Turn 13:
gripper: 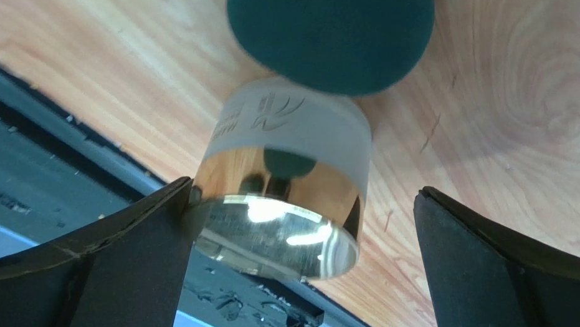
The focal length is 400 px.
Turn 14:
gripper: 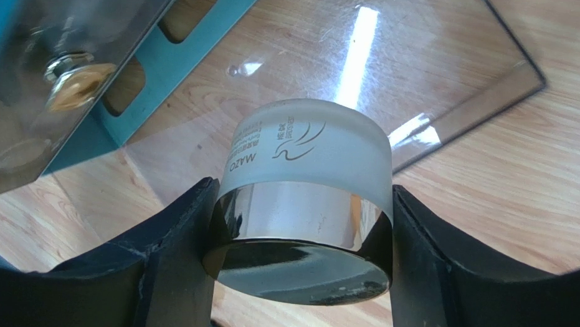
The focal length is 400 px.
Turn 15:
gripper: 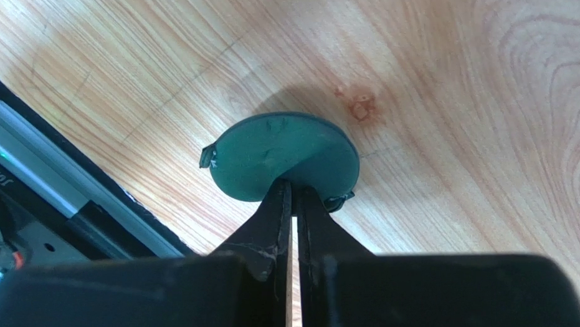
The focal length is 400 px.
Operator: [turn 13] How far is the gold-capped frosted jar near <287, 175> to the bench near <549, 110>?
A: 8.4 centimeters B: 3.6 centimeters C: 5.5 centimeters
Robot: A: 8.4 centimeters
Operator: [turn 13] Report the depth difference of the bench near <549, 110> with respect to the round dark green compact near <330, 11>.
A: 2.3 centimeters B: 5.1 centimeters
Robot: A: 2.3 centimeters
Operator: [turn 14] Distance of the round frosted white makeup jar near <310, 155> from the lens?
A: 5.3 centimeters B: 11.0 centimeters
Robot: B: 11.0 centimeters
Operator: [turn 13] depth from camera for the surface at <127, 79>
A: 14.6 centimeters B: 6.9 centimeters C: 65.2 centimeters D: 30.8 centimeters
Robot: A: 14.6 centimeters
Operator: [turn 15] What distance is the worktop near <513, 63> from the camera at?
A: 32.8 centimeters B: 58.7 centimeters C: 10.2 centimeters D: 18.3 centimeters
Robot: C: 10.2 centimeters
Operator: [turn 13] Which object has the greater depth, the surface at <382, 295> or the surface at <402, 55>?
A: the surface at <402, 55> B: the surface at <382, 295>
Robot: B: the surface at <382, 295>
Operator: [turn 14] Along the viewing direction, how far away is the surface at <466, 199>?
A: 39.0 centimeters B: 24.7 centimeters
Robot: B: 24.7 centimeters
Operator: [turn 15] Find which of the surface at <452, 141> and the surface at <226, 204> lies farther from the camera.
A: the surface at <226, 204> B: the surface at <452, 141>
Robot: A: the surface at <226, 204>
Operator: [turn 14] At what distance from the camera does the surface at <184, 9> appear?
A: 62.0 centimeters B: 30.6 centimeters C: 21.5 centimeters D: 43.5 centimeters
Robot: B: 30.6 centimeters
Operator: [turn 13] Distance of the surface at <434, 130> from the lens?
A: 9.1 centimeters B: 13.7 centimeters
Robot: B: 13.7 centimeters
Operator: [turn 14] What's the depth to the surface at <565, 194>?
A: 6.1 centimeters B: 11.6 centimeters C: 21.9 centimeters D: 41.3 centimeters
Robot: C: 21.9 centimeters
